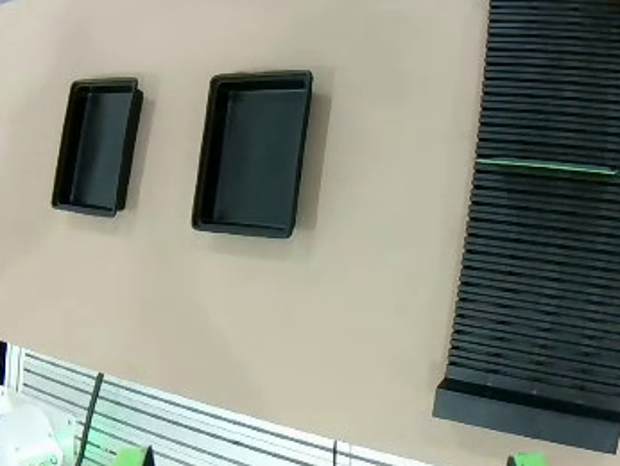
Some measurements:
In the comparison between the bench near (285, 325) and the ribbed rack near (538, 307), the closer to the camera is the ribbed rack.
The ribbed rack near (538, 307) and pixel (339, 332) are 22.1 cm apart.
Of the two, pixel (339, 332) and pixel (131, 255), the one nearest the camera is pixel (339, 332).
From the lens, pixel (264, 230) is about 70.3 cm away.
With pixel (86, 362) set to zero depth, pixel (115, 386) sits at 15.6 cm.
The depth of pixel (271, 146) is 74.6 cm.
Measured from the camera, pixel (344, 189) is 70.0 cm away.
